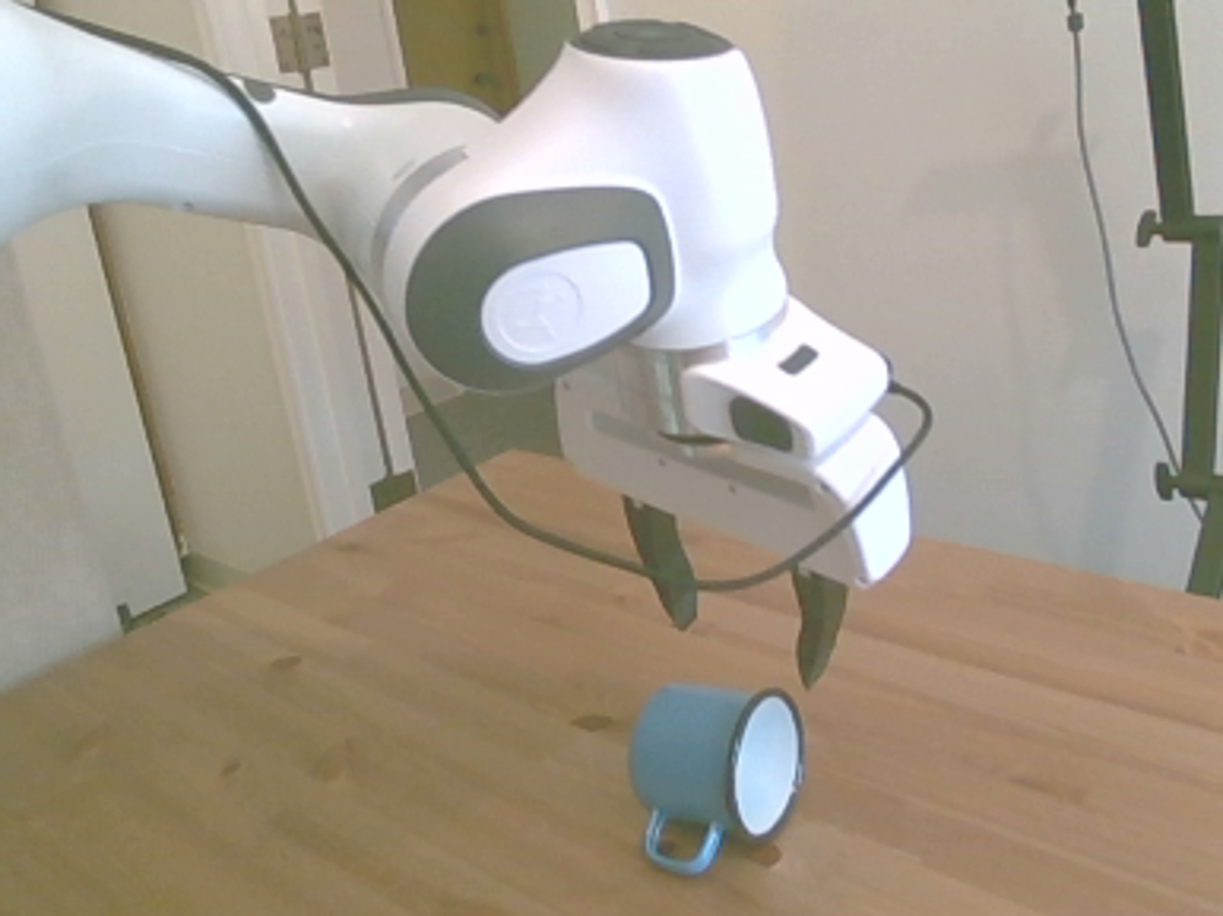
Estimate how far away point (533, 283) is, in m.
0.483
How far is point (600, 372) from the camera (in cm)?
63.7
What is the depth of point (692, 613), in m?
0.716
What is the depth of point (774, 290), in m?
0.563
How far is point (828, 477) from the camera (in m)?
0.552
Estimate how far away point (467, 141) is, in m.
0.531
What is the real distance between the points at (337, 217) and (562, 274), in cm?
13.9
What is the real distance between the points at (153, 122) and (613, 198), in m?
0.186
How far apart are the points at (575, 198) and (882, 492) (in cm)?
19.6
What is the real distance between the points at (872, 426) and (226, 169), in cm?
30.2
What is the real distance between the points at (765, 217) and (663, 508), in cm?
20.2
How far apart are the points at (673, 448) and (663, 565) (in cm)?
9.6
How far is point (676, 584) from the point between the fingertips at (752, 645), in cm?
5.3
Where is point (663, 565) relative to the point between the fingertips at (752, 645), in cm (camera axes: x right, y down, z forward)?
-4.9, -4.4, -0.3
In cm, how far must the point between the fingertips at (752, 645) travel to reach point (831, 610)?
7.4
